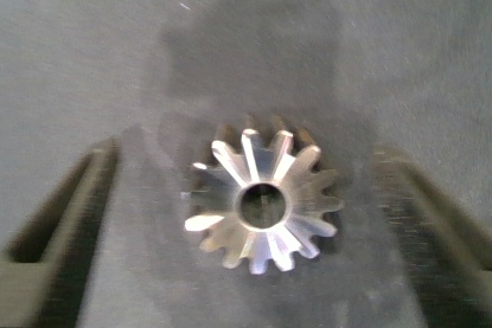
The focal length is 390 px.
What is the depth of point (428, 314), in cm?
9.2
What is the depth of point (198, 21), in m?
0.14
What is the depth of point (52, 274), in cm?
7.4
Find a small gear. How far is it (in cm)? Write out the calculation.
Position in the image: (261, 198)
Endpoints: (200, 183), (325, 213)
Size in pixels = √((325 - 200)² + (213 - 183)²) = 129 px
Real size ≈ 4.4 cm
Distance from the camera = focal length · real size / size in pixels = 390 · 4.4 / 129 = 13.3 cm
